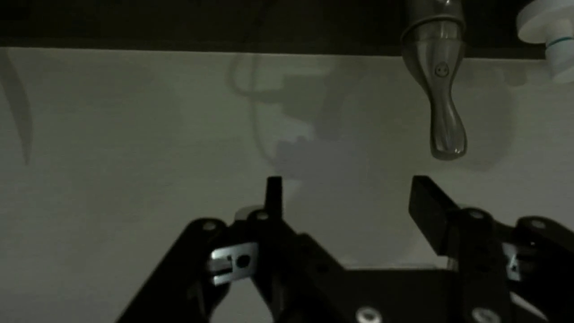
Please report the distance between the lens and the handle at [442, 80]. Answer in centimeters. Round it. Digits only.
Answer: 25
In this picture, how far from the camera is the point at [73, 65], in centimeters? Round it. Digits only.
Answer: 39
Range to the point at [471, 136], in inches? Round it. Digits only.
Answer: 14
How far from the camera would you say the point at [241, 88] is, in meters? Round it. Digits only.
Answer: 0.38
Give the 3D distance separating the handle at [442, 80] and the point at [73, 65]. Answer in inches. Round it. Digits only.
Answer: 16
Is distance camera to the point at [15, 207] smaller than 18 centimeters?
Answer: no
